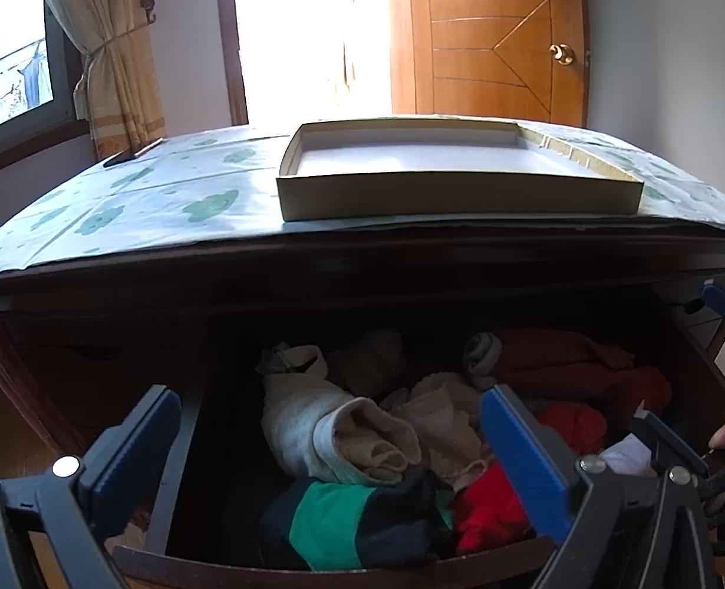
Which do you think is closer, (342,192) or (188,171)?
(342,192)

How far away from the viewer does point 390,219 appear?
18.9 centimetres

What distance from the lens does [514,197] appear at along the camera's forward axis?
191 millimetres

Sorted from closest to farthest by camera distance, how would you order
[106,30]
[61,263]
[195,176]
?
[61,263] < [195,176] < [106,30]

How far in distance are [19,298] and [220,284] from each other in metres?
0.17

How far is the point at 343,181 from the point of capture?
18.2cm

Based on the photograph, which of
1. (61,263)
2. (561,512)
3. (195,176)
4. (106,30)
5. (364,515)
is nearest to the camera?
(561,512)

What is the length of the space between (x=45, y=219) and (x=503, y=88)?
1115mm

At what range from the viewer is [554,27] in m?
0.64

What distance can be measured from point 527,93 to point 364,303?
0.96m

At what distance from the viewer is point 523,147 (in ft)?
1.22

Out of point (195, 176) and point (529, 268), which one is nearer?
point (529, 268)

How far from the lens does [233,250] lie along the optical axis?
17.5cm

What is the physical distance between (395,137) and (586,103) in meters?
0.68

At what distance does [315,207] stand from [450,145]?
0.26 meters

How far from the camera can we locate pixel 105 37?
2.020 ft

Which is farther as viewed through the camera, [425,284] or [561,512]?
[425,284]

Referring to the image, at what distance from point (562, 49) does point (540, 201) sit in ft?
2.71

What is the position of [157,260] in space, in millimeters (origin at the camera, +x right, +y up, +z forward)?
(-110, 18, 173)

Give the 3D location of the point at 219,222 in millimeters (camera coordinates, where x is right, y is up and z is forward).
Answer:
(-84, 43, 200)

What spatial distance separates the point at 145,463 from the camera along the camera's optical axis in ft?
0.22

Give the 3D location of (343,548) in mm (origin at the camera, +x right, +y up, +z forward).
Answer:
(-5, -92, 108)

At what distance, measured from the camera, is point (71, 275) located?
16.9 cm
